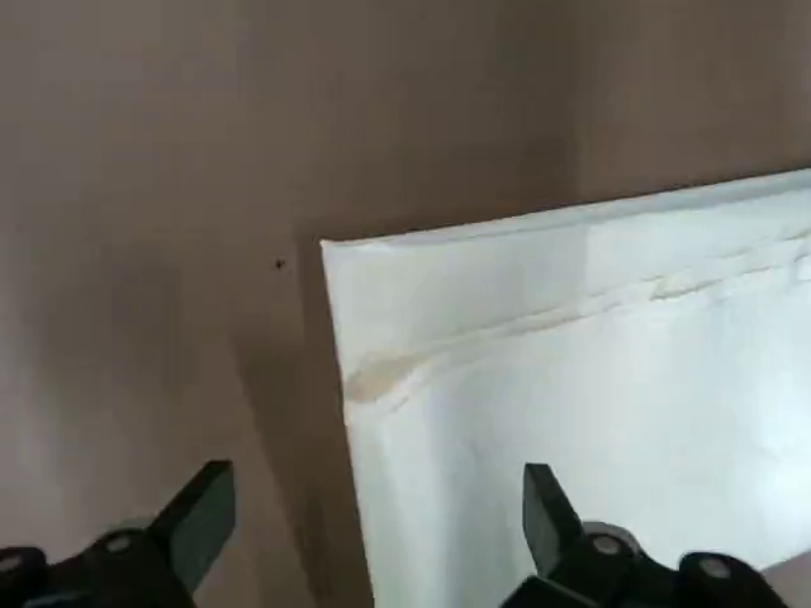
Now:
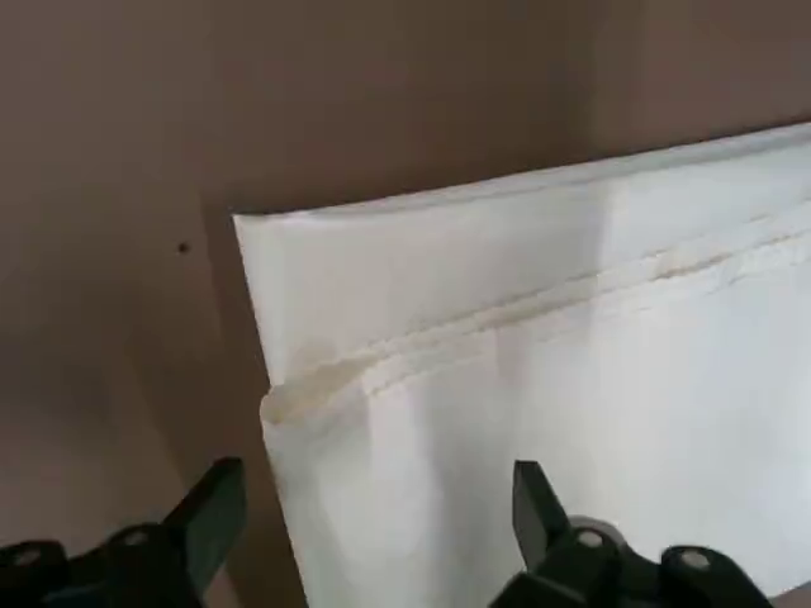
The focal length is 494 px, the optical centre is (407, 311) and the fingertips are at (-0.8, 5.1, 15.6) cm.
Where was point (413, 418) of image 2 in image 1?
[453, 405]
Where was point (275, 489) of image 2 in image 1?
[350, 458]
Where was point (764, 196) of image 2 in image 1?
[745, 236]
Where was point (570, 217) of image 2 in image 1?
[577, 248]
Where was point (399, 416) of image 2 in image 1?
[443, 402]
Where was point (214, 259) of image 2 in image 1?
[301, 274]
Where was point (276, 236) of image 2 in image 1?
[354, 259]
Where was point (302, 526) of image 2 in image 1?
[368, 490]
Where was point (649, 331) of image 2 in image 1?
[645, 340]
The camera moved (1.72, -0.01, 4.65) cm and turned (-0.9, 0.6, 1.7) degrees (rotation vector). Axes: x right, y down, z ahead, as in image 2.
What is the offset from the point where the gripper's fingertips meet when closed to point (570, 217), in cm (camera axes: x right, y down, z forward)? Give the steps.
Match in image 1: (577, 248)
Lens distortion: small
Corrected for the turn = (577, 248) rotated by (0.9, -0.6, -1.7) degrees = (570, 235)
Shift in y = 235 − 217 = 18 px
Pixels from centre = 235 − 311 = -76 px
Depth = (focal length × move down − pixels from centre × move ahead) ÷ shift = (494 × (-0.01) − (-76) × 4.65) ÷ 18 = (-4.94 − (-353.4)) ÷ 18 = 348.46 ÷ 18 = 19.4 cm
Right of the camera = (x − centre x) × depth ÷ focal length = (570 − 407) × 19.4 ÷ 494 = 6.4 cm
Down from the camera = (y − centre y) × depth ÷ focal length = (217 − 311) × 19.4 ÷ 494 = -3.7 cm
From the fingertips = (right, down, depth) − fingertips = (6.4, -3.7, 19.4) − (-0.8, 5.1, 15.6) = (7.2, -8.8, 3.8) cm
Would the fingertips close on that exact spot? no
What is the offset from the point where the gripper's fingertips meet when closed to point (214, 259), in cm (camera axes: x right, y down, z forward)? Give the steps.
Match in image 1: (301, 274)
Lens distortion: small
Corrected for the turn = (301, 274) rotated by (0.9, -0.6, -1.7) degrees = (294, 269)
Shift in x = 294 − 214 = 80 px
Pixels from centre = 294 − 407 = -113 px
Depth = (focal length × move right − pixels from centre × move ahead) ÷ shift = (494 × 1.72 − (-113) × 4.65) ÷ 80 = (849.68 − (-525.45)) ÷ 80 = 1375.13 ÷ 80 = 17.2 cm
Right of the camera = (x − centre x) × depth ÷ focal length = (214 − 407) × 17.2 ÷ 494 = -6.7 cm
Down from the camera = (y − centre y) × depth ÷ focal length = (259 − 311) × 17.2 ÷ 494 = -1.8 cm
From the fingertips = (right, down, depth) − fingertips = (-6.7, -1.8, 17.2) − (-0.8, 5.1, 15.6) = (-5.9, -6.9, 1.6) cm
Would the fingertips close on that exact spot? no
